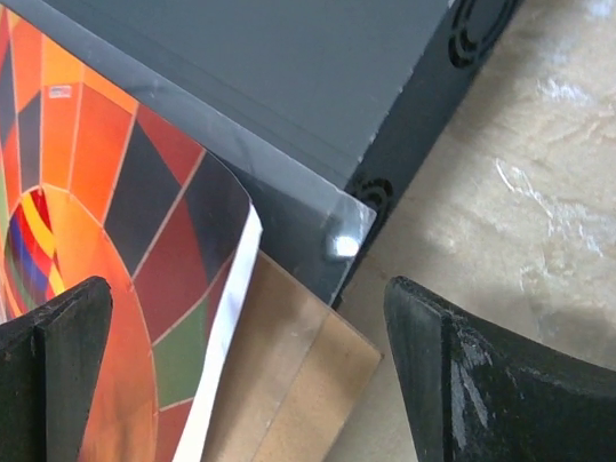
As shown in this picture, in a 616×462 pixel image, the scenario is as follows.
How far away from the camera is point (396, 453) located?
19.2cm

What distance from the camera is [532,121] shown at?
0.173 metres

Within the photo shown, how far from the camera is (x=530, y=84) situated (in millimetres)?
174

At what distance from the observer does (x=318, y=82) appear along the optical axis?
0.168 m

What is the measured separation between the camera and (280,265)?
167 millimetres

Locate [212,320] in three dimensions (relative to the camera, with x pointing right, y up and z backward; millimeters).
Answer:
(-36, -33, -179)

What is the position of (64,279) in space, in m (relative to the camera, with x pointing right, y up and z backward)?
(-0.128, -0.026, -0.249)

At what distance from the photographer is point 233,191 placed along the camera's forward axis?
0.174 m

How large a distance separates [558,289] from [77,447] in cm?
14.9

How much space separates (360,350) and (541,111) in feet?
0.326

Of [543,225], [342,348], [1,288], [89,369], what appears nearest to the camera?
[89,369]

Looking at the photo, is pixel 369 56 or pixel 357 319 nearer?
pixel 369 56

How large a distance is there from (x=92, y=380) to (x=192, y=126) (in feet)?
0.365

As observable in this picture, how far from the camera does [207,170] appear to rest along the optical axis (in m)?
0.183

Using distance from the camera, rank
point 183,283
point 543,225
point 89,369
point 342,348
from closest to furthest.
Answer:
point 89,369 → point 342,348 → point 543,225 → point 183,283

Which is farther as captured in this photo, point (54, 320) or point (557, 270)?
point (557, 270)

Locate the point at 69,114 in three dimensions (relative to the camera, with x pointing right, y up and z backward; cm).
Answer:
(-12.4, 6.0, -24.4)

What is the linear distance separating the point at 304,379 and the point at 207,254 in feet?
0.190

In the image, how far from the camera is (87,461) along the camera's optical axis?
0.242 m

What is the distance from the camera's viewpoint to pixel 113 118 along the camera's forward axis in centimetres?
22.2

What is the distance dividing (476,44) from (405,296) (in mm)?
91

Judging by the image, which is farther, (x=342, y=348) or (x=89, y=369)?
(x=342, y=348)
